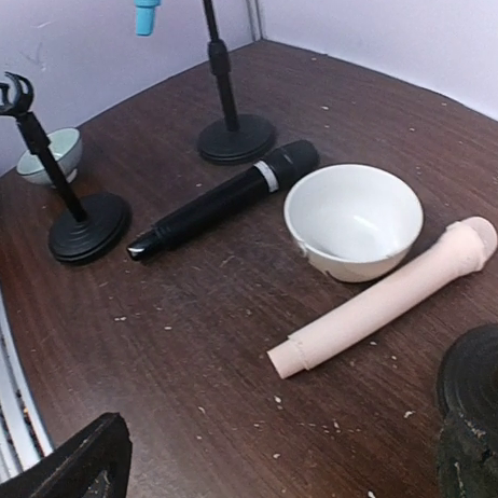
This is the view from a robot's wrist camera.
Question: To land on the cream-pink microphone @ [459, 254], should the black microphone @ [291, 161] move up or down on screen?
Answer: down

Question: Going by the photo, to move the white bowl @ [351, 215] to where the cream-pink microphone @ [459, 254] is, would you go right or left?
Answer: right

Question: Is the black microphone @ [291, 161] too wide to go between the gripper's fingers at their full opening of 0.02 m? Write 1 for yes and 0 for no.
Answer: 1

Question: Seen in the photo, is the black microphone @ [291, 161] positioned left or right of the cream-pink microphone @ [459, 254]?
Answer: left

